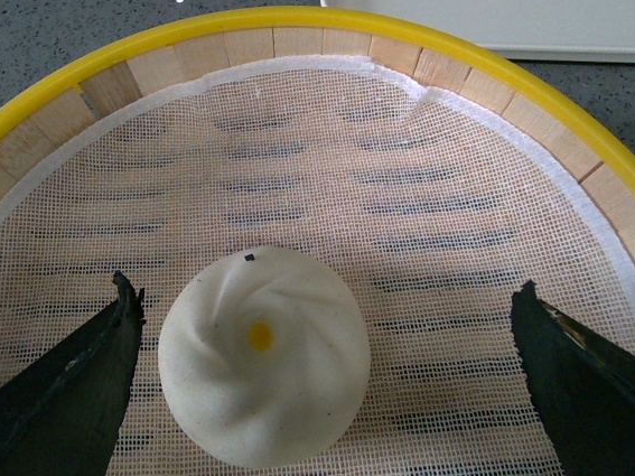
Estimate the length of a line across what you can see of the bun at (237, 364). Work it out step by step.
Physical size ≈ 5.3 cm
Edges: (162, 383), (366, 332)
Size in the image = √((366 - 162)² + (383 - 332)²) = 210 px
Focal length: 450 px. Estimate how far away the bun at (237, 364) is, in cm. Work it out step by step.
Depth = focal length × physical size / size in the image = 450 × 5.3 / 210 = 11.4 cm
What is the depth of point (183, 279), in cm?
14.5
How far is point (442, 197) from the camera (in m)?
0.154
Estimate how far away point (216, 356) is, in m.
0.103
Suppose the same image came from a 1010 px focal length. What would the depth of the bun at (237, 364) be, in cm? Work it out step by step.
Depth = focal length × physical size / size in the image = 1010 × 5.3 / 210 = 25.5 cm
